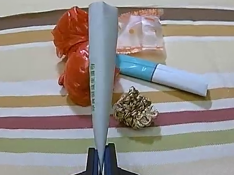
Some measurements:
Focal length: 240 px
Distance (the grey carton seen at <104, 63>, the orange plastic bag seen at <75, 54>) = 0.063 m
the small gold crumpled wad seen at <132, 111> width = 0.029 m
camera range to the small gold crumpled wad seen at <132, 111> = 0.165 m
